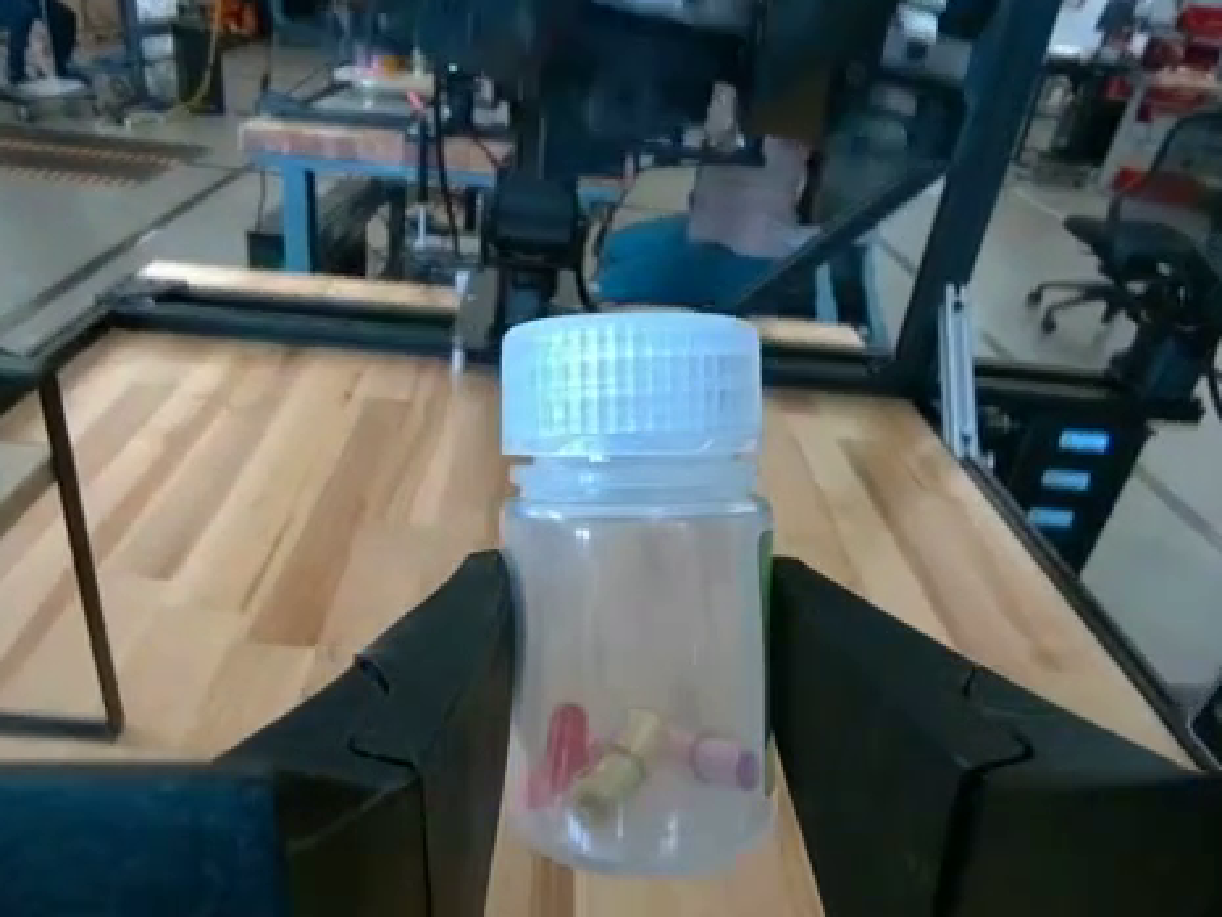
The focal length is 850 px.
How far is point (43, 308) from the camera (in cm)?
283.2
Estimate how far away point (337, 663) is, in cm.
43.1
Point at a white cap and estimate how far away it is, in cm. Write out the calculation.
Pixel: (629, 382)
Edge pixels: (503, 384), (760, 384)
Apparent size = 760 − 503 = 257 px
Real size ≈ 3.1 cm
Depth = focal length × real size ÷ apparent size = 850 × 3.1 ÷ 257 = 10.3 cm
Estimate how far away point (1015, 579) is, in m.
0.55
